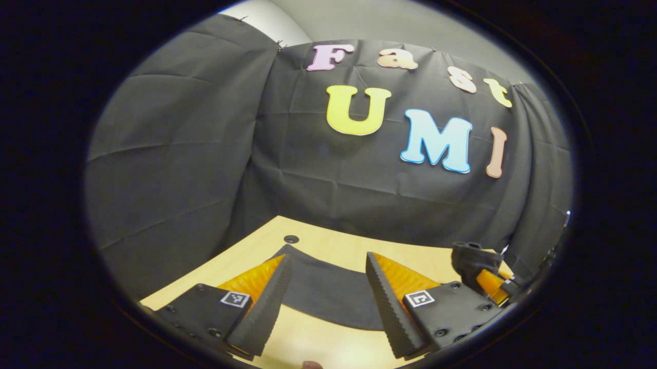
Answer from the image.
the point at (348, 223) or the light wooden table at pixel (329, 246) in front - The light wooden table at pixel (329, 246)
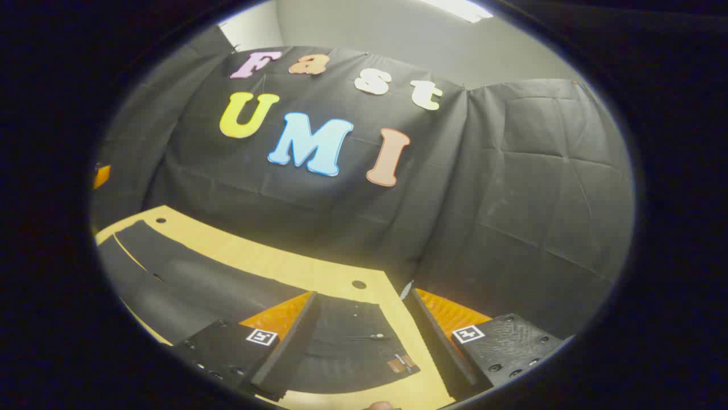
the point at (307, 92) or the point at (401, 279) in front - The point at (307, 92)
